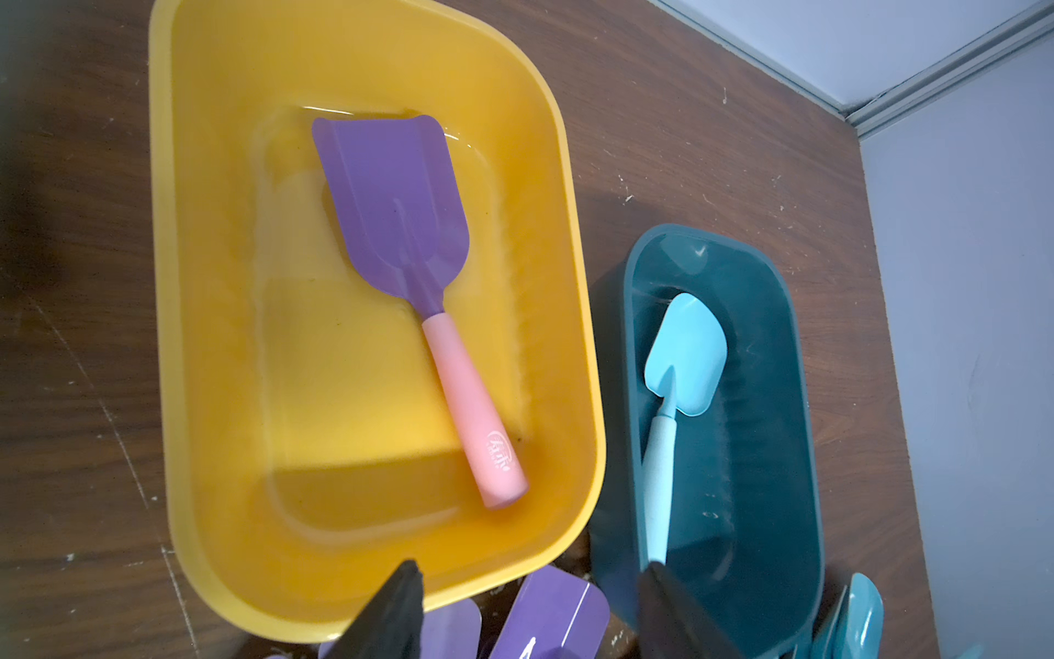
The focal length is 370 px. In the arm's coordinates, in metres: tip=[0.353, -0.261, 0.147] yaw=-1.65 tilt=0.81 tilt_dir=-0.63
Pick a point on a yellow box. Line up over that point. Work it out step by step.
Yellow box: pixel (187, 342)
Where the gripper would land: (417, 484)
Offset right in the picture ≈ -0.091 m
Offset up in the picture ≈ 0.056 m
Picture right, in the arm's axes = (cos(yaw), sin(yaw)) = (cos(-1.65), sin(-1.65)) = (-0.079, -0.997)
Picture up, in the arm's axes = (-sin(yaw), cos(yaw)) = (0.997, -0.079)
Move = offset right · picture right + offset up · picture up = -0.091 · (-0.079, -0.997) + 0.056 · (0.997, -0.079) = (0.063, 0.086) m
New position = tip + move = (0.353, -0.261) + (0.063, 0.086) = (0.416, -0.175) m
Distance to move = √(0.063² + 0.086²) = 0.107 m
Lined up to begin with (within 0.02 m)? 0.107 ≥ 0.02, so no
